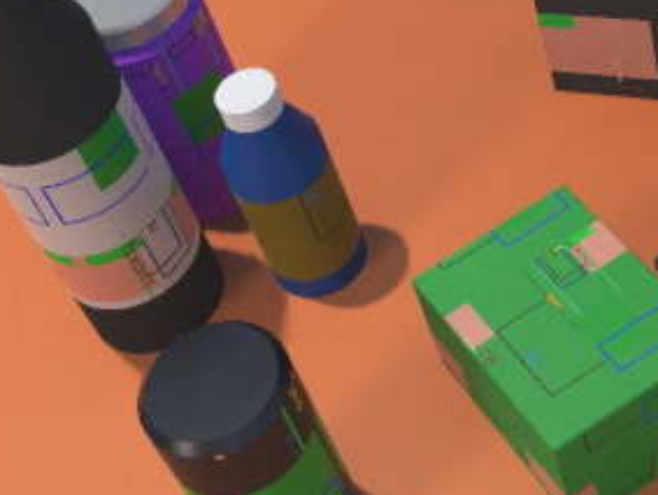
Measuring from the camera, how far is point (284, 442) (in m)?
0.608

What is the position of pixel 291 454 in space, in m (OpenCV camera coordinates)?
(-0.015, 0.084, 0.615)

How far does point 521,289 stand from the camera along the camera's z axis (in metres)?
0.666

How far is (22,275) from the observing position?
2.809ft

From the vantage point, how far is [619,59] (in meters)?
0.792

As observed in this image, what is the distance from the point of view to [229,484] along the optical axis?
0.609m

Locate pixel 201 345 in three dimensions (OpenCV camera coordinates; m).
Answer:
(-0.053, 0.040, 0.625)

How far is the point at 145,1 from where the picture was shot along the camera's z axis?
737 millimetres

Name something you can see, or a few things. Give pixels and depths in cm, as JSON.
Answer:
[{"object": "can", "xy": [252, 454], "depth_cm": 59.9}]

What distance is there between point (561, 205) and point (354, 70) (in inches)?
9.24

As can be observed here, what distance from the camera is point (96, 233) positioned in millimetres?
720

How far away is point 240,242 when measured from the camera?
82.5cm
